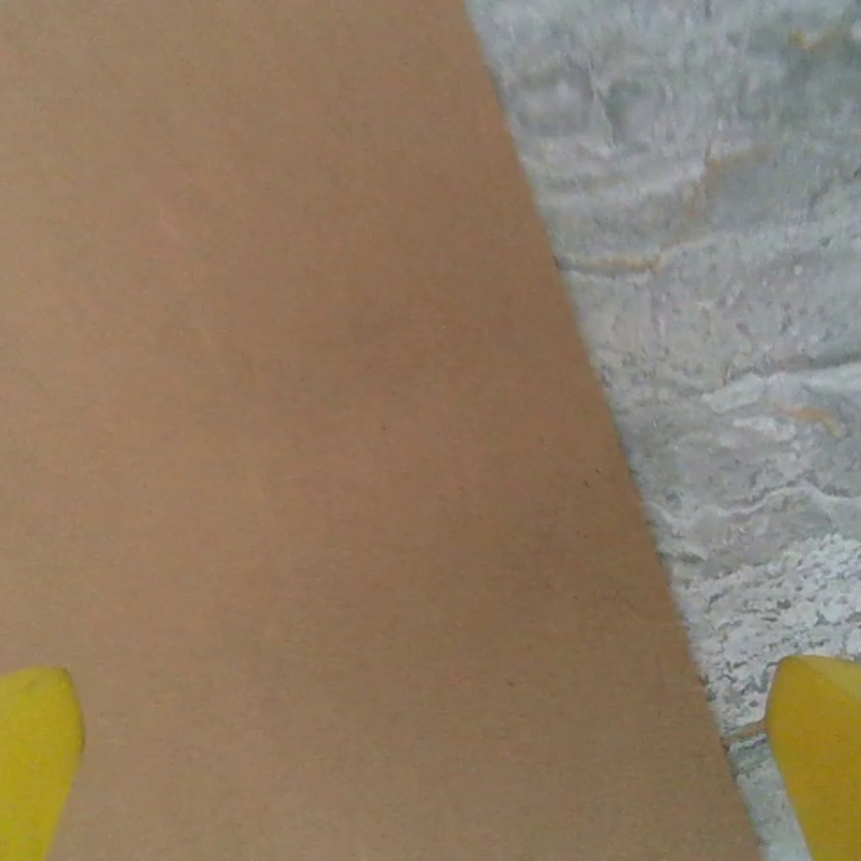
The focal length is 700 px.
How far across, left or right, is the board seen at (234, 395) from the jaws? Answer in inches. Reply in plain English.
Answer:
Probably 1.7 inches left.
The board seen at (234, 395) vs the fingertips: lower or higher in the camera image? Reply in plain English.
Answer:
The board seen at (234, 395) is higher in the camera image.
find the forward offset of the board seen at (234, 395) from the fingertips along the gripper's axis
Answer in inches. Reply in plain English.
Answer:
About 3.4 inches.
